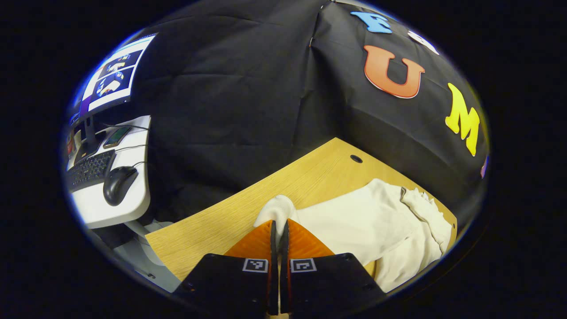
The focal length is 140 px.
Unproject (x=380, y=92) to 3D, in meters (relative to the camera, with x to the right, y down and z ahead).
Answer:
(0.427, -0.346, 0.433)

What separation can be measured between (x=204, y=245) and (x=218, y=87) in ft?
1.913

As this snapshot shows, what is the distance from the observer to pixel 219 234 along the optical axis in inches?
6.49

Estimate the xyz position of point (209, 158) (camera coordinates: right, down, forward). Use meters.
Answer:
(-0.356, -0.021, 0.635)

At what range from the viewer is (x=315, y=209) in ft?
0.743

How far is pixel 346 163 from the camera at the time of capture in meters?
0.432

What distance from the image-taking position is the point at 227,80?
0.447 metres

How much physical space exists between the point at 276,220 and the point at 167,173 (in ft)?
2.455

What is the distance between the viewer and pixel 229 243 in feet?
0.509

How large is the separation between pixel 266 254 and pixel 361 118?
0.669 m

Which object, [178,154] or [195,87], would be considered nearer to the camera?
[195,87]

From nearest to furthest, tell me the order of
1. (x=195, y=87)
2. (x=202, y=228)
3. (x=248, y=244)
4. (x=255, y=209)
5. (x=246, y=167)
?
(x=248, y=244)
(x=202, y=228)
(x=255, y=209)
(x=195, y=87)
(x=246, y=167)

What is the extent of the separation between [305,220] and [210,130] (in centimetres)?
56.3

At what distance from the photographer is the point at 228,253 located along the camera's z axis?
0.074m

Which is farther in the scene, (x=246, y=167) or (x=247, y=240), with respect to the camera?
(x=246, y=167)

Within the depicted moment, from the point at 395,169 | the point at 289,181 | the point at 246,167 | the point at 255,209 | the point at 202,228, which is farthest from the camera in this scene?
the point at 246,167

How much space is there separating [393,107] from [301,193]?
0.578m

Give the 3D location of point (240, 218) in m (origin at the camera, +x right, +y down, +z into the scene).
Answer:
(-0.064, 0.099, 0.199)

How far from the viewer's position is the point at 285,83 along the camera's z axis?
0.542 meters

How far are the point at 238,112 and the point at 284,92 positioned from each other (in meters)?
0.228

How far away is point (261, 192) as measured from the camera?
0.257 metres

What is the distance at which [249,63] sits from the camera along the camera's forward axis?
1.414 ft

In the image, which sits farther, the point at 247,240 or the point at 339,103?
the point at 339,103
